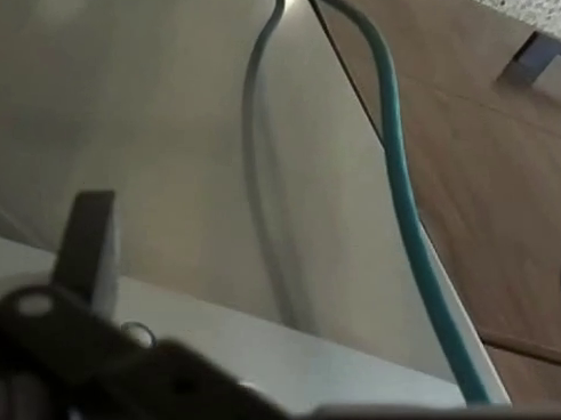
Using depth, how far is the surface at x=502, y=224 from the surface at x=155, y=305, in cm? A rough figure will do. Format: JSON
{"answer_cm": 31}
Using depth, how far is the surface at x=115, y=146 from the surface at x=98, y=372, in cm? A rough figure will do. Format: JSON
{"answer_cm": 29}
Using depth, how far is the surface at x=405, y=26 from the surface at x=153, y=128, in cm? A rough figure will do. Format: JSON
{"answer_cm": 40}
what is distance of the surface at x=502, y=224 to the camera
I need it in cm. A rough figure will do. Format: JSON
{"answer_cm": 54}
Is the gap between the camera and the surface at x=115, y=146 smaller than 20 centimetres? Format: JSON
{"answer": false}
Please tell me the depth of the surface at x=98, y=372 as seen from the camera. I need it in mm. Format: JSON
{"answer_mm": 93}
